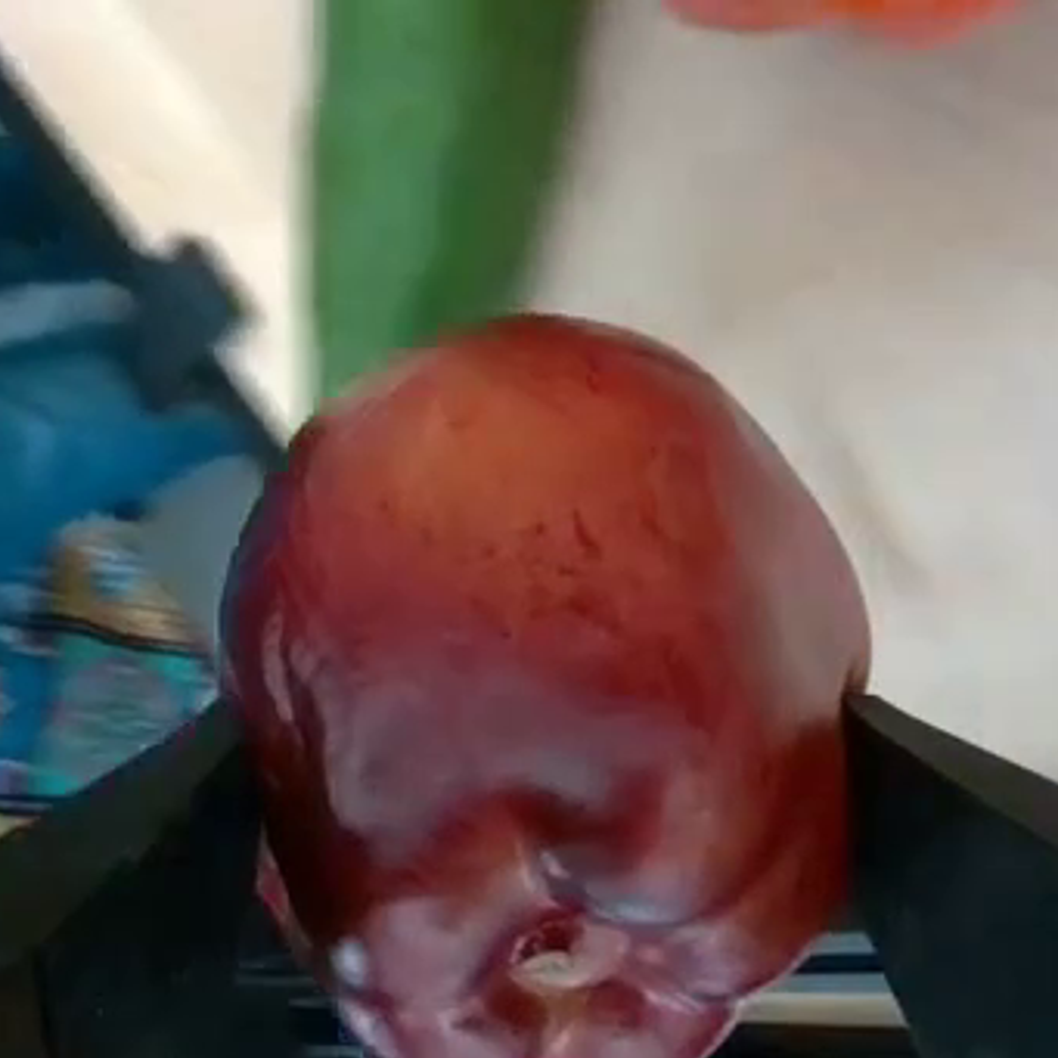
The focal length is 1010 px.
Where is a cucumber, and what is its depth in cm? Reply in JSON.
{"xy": [448, 72], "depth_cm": 15.0}
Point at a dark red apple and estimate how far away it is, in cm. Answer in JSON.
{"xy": [550, 640], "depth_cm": 8.0}
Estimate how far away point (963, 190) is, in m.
0.15
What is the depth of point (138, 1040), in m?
0.07
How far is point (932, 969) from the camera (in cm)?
8.4
